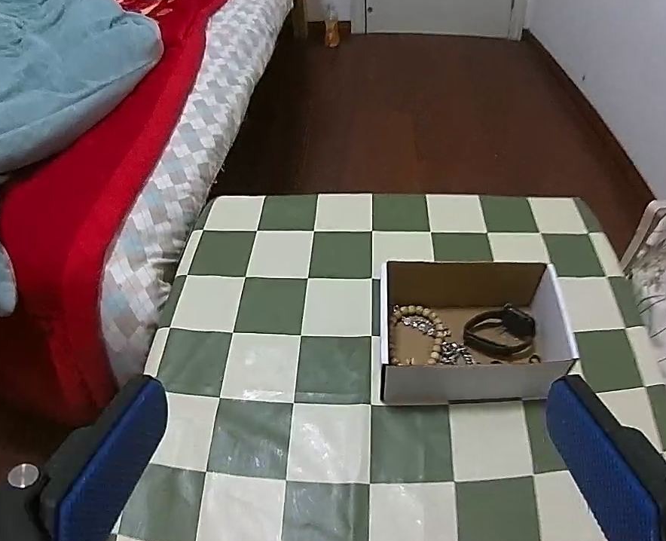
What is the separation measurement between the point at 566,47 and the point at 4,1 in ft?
7.164

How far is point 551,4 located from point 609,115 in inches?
31.03

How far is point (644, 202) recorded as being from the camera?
1.226m

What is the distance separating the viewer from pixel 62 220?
562 millimetres

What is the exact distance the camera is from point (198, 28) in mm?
1059

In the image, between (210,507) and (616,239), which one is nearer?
(210,507)

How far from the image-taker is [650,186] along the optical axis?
3.928ft

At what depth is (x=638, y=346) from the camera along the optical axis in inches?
17.79

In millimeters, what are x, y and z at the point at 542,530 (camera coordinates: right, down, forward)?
(185, 238, 337)

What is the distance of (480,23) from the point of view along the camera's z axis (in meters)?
2.173

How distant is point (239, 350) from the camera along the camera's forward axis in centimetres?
48.8

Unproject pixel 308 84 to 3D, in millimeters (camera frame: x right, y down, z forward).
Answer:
(-111, -802, 1875)

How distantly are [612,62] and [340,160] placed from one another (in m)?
1.079

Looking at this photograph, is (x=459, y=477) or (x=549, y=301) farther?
(x=549, y=301)

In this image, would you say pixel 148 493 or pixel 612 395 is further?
pixel 612 395

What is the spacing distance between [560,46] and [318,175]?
137.1cm

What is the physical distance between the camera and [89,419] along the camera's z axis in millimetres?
631

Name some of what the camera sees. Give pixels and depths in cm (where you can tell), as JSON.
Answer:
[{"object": "beaded bracelet", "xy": [418, 320]}, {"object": "checkered table", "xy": [276, 485], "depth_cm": 38.8}, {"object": "open cardboard box", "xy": [476, 384], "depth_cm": 40.7}]
